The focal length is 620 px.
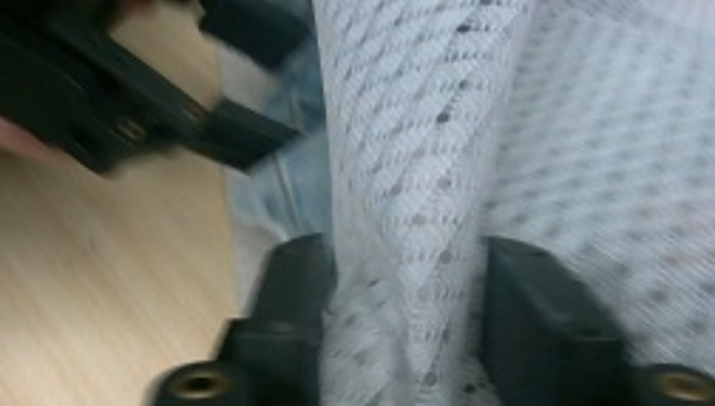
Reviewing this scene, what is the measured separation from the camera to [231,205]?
0.830 ft

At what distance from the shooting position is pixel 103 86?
0.170m

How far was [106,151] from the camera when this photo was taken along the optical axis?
0.173 m

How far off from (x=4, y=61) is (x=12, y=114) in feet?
0.052

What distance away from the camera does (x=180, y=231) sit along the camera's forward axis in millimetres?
253

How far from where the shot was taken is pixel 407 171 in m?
0.092

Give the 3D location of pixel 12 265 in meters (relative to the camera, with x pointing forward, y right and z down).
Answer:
(0.255, -0.145, 0.026)

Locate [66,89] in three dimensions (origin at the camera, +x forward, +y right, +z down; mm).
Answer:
(162, -76, -29)

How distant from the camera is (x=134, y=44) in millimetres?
301

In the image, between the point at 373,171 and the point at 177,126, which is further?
the point at 177,126

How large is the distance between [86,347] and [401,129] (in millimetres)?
192

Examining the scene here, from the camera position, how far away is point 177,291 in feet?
0.795

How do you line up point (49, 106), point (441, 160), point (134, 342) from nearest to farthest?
1. point (441, 160)
2. point (49, 106)
3. point (134, 342)

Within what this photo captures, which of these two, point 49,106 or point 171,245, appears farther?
point 171,245

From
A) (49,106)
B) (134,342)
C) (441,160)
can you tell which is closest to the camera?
(441,160)

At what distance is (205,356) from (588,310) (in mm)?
183

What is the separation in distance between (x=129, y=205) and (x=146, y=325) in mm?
54

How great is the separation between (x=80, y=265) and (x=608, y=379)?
0.232 metres

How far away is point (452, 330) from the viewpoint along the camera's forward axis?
0.089 metres

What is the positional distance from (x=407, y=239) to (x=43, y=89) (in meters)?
0.120

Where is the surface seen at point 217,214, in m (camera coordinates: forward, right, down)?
(0.254, -0.058, 0.005)

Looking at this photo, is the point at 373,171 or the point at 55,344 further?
the point at 55,344

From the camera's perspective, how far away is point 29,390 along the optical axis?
23.1 cm
